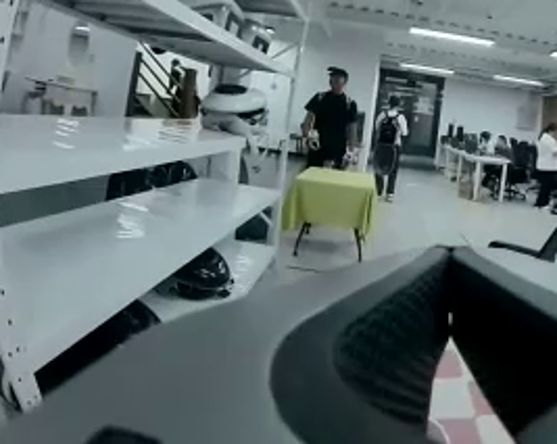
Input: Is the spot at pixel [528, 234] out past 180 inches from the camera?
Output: no
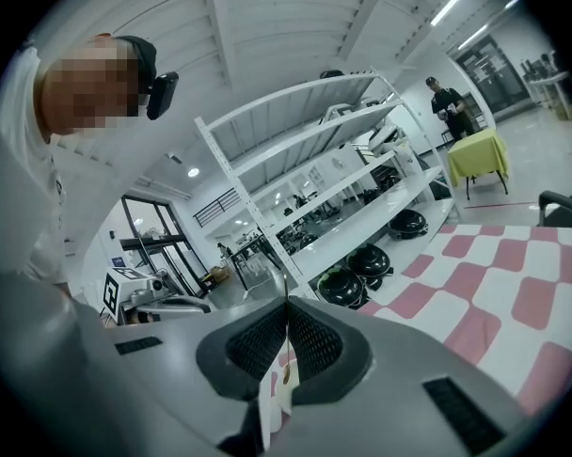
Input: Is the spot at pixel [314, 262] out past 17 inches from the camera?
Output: yes
